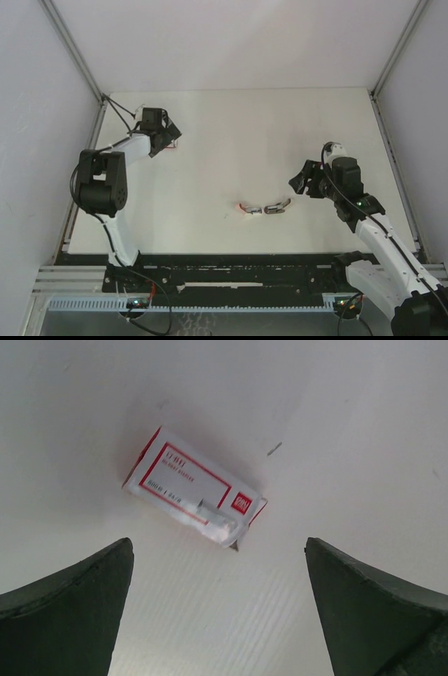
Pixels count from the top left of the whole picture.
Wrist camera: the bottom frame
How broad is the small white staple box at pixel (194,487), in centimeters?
3.6 centimeters.
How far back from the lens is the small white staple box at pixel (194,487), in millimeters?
159 millimeters.
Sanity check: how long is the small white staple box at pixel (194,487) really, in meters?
0.072 meters.
